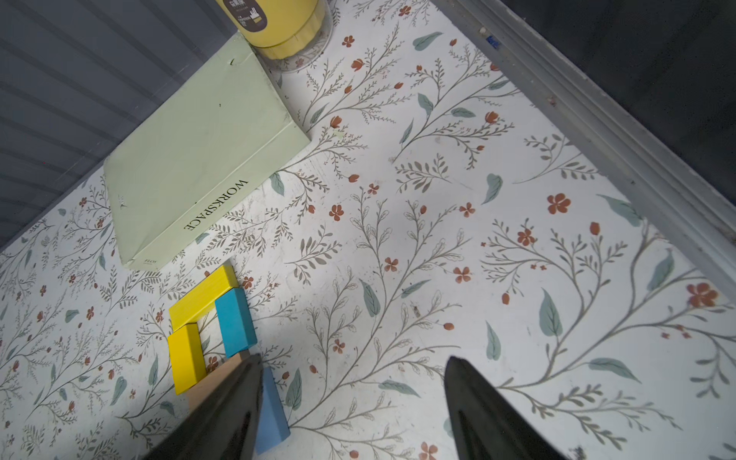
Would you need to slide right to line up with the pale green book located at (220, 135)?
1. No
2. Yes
1.
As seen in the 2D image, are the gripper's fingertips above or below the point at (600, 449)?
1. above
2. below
1.
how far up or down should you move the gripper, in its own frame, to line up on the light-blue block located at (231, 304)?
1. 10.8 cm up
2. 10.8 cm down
2.
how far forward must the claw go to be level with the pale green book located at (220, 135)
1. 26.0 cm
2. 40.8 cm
1.
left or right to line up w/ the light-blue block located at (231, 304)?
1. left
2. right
1.
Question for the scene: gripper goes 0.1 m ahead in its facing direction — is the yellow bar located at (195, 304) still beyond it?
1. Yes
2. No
1.
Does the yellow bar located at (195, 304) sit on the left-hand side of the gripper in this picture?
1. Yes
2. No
1.
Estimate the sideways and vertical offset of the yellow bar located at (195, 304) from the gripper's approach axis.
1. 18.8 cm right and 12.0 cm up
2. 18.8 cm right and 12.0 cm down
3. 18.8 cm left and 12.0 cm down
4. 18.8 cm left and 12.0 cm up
3.
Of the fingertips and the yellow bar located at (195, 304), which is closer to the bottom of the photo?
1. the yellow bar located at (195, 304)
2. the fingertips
2.
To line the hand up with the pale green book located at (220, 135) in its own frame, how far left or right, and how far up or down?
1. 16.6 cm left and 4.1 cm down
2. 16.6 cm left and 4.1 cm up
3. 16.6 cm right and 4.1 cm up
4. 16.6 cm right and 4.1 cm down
2.
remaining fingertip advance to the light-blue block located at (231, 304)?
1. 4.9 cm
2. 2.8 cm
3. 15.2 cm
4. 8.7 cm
3.
